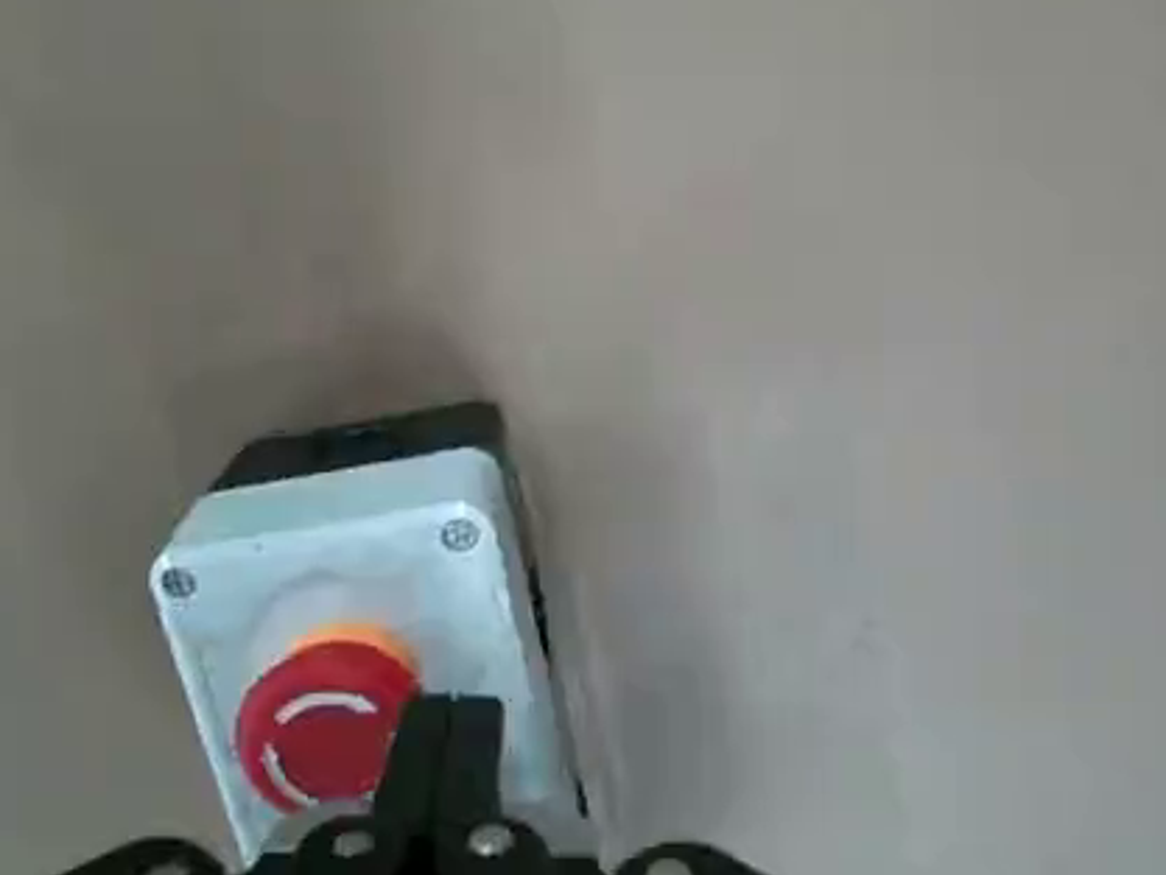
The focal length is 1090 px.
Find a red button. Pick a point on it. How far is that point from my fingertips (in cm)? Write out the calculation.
Where the fingertips would meet: at (456, 756), depth ≈ 15.6 cm
Red button: at (320, 717), depth ≈ 19.4 cm
Forward = object depth − fingertip depth = 19.4 − 15.6 = 3.8 cm
Right of the fingertips ≈ -2.6 cm
Down from the fingertips ≈ 0.6 cm
Straight-line distance = √(forward² + right² + down²) = √(3.8² + (-2.6)² + 0.6²) = 4.6 cm
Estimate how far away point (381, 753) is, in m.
0.196
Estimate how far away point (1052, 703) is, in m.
0.294
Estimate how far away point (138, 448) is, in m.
0.276
